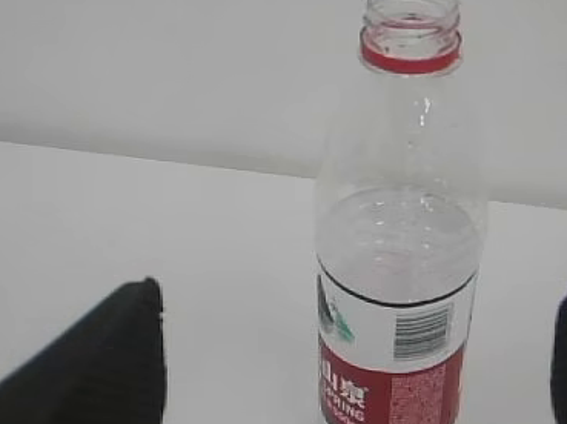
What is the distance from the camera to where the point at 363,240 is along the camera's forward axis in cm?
25.8

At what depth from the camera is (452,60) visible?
228 mm

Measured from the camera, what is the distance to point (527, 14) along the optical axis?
16.77 inches

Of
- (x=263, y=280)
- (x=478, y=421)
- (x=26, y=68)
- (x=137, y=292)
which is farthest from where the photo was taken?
(x=26, y=68)

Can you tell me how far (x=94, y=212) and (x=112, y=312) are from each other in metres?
0.413

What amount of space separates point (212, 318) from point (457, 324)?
7.28 inches

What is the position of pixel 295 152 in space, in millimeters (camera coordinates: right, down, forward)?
(9, -42, 536)

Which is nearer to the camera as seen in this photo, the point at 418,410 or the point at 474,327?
the point at 418,410

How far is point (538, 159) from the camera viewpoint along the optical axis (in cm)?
48.9

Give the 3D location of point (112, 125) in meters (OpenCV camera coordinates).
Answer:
(-0.123, -0.064, 0.562)

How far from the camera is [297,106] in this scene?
0.511m

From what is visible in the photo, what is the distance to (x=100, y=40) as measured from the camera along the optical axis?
51.7cm

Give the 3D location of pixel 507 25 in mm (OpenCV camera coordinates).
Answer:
(134, -111, 434)

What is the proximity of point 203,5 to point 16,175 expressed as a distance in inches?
7.09

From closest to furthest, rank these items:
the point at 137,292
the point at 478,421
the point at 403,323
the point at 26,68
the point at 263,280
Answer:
the point at 137,292 < the point at 403,323 < the point at 478,421 < the point at 263,280 < the point at 26,68

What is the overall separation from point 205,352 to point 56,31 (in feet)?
0.818

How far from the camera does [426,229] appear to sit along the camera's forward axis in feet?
0.828

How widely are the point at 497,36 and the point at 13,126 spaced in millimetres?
363

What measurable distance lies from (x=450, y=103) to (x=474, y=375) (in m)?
0.177

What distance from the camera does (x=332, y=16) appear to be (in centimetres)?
46.0

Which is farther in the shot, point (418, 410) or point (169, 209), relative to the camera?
point (169, 209)

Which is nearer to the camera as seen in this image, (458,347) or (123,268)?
(458,347)

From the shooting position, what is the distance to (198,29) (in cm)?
49.2
